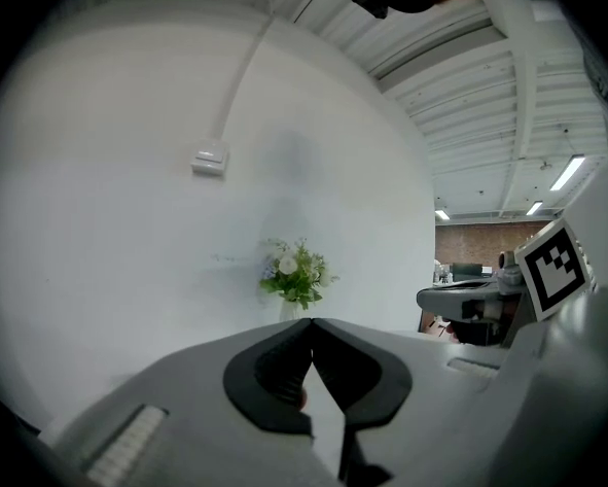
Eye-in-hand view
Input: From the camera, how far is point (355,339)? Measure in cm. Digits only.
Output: 7.4
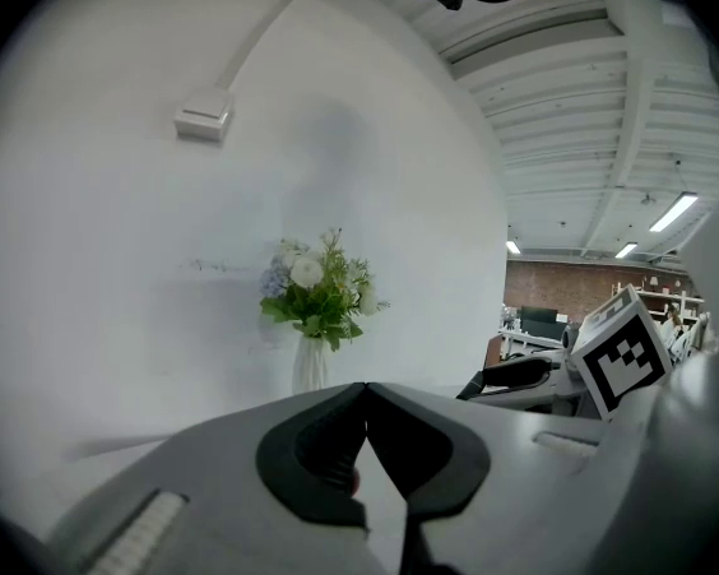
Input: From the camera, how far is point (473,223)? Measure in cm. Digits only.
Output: 91.5
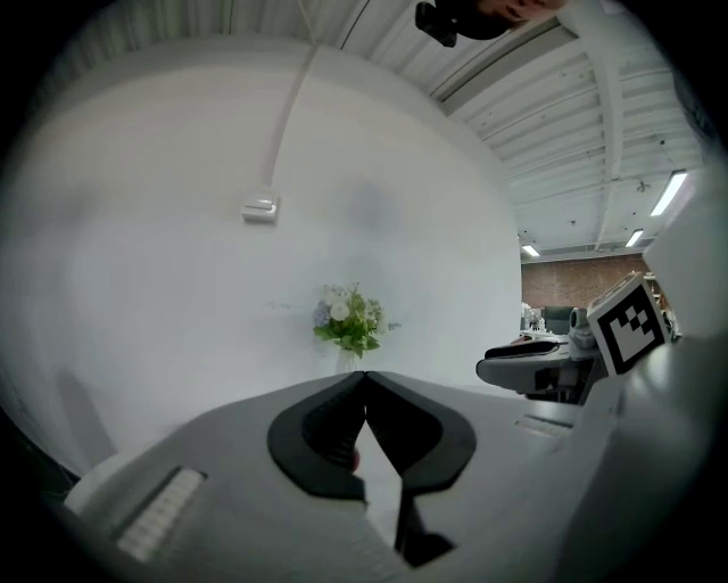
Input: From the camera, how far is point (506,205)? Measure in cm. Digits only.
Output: 121.7
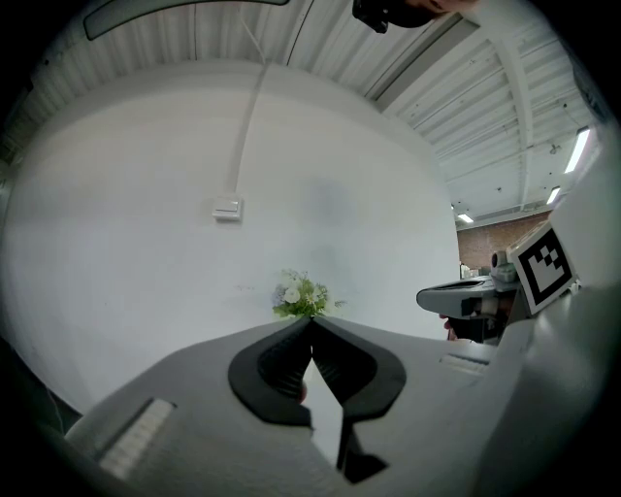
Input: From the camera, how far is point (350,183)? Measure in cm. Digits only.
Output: 66.3
